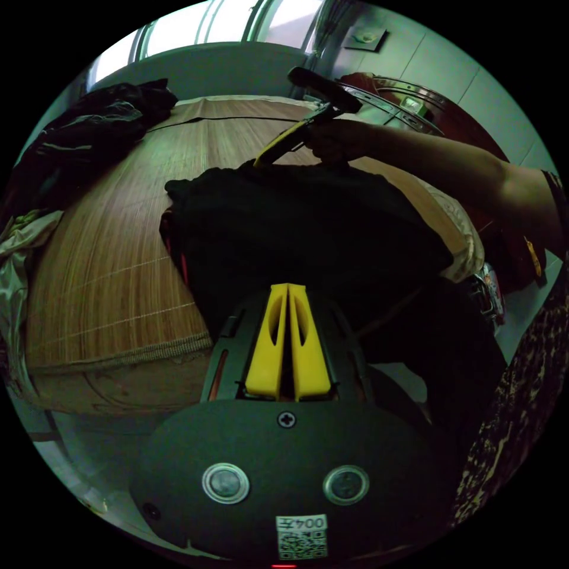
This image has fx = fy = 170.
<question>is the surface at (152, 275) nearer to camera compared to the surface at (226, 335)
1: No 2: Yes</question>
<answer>1: No</answer>
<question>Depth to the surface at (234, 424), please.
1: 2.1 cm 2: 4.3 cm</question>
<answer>2: 4.3 cm</answer>
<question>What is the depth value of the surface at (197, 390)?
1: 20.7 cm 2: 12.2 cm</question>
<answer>2: 12.2 cm</answer>
